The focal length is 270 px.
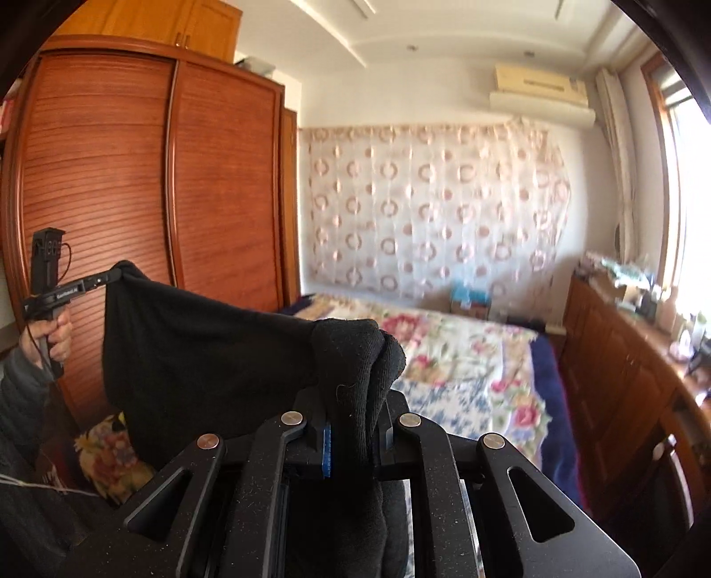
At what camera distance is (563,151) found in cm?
135.3

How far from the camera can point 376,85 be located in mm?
1819

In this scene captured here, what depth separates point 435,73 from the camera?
5.215ft

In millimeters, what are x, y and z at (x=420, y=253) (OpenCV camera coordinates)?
(570, -326, 2122)

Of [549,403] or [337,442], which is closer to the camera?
[337,442]

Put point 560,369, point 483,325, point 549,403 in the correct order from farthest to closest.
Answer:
point 560,369 → point 483,325 → point 549,403

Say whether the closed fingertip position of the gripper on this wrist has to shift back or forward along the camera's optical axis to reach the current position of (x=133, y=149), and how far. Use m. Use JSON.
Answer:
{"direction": "forward", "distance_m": 0.520}

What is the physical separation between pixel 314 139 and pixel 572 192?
220.1 centimetres

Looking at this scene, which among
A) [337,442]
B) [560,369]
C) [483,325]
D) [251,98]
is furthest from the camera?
[560,369]

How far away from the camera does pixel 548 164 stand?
144.9 cm

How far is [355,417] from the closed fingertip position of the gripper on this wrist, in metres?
0.049

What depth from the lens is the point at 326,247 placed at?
2462mm

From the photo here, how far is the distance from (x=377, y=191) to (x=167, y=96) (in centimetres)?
170.9

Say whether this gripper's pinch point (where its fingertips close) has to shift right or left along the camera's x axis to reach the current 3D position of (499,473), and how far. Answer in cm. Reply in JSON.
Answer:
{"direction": "right", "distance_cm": 3.6}

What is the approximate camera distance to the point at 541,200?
1560mm

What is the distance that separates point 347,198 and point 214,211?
137.4 centimetres

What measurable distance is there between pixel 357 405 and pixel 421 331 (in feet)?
4.353

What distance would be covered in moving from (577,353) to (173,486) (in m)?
2.118

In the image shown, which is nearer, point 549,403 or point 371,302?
point 549,403

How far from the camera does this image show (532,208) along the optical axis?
5.292 ft

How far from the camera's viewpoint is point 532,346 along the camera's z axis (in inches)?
44.98

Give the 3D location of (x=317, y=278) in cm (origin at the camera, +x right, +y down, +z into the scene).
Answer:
(-29.2, -14.4, 260.2)

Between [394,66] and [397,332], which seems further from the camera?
[394,66]

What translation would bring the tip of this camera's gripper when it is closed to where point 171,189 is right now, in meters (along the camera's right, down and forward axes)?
(-0.684, -0.438, 0.709)

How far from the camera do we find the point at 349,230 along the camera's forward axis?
231.5cm

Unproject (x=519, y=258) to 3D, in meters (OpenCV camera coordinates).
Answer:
(1.287, -0.271, 1.763)

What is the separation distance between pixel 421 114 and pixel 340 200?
101.6 centimetres
